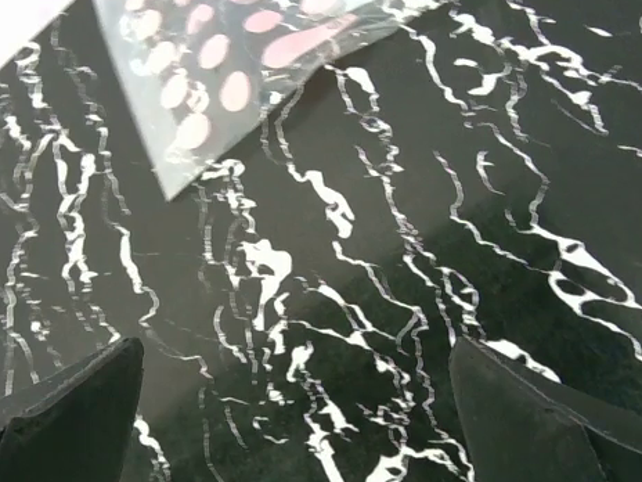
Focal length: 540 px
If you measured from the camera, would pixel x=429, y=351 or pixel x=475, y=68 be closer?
Pixel x=429, y=351.
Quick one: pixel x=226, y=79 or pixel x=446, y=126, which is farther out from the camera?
Pixel x=226, y=79.
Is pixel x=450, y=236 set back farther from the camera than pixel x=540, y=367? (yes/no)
Yes.
